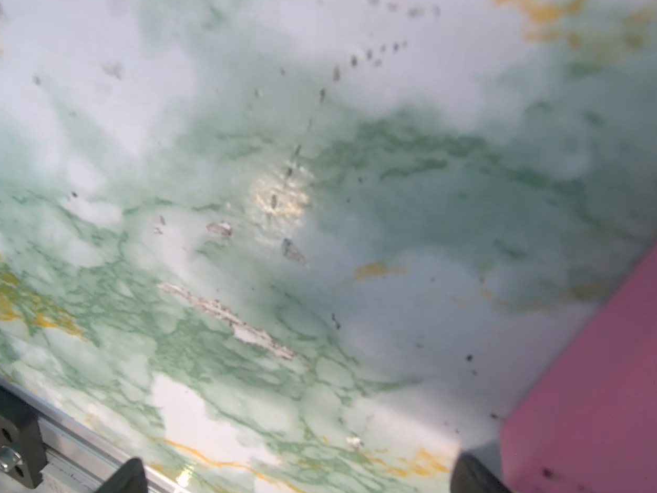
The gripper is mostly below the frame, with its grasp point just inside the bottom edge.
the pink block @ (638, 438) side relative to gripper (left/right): right
